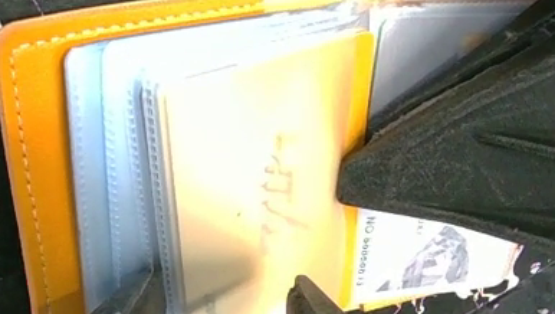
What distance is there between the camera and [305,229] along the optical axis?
0.527 feet

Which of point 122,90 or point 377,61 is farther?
point 377,61

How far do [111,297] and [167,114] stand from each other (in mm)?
37

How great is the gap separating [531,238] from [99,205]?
3.94 inches

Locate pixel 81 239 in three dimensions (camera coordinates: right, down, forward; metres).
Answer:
(-0.041, 0.017, 0.127)

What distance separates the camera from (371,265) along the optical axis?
18.3cm

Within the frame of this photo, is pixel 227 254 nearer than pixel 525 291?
Yes

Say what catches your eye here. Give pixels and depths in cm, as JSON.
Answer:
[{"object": "card", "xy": [422, 261], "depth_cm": 19.3}]

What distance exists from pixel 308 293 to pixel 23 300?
65 millimetres

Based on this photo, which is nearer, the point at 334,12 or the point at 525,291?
the point at 334,12

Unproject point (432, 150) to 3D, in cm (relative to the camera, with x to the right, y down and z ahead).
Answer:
(3.6, -0.1, 14.9)

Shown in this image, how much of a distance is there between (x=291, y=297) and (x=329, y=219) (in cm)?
3.7

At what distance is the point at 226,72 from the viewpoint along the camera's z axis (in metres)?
0.128

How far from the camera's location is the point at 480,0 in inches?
6.44

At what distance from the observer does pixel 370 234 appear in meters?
0.176

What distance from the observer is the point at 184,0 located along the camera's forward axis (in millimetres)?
124

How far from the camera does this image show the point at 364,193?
15.6 cm

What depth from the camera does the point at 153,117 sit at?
0.122m
